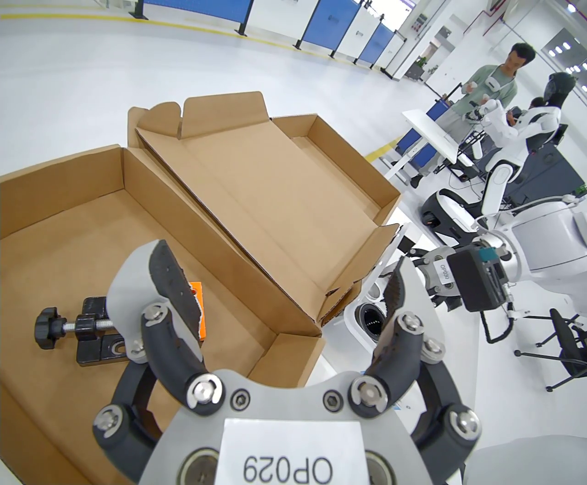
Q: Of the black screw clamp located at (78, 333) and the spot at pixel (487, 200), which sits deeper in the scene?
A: the spot at pixel (487, 200)
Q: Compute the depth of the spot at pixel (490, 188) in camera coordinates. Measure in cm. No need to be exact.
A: 201 centimetres
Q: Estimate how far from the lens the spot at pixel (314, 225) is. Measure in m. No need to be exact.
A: 0.35 metres
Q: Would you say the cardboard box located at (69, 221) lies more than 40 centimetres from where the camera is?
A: no
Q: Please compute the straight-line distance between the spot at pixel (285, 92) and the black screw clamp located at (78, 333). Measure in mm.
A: 3185 millimetres
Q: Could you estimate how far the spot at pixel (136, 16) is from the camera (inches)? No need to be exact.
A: 80 inches
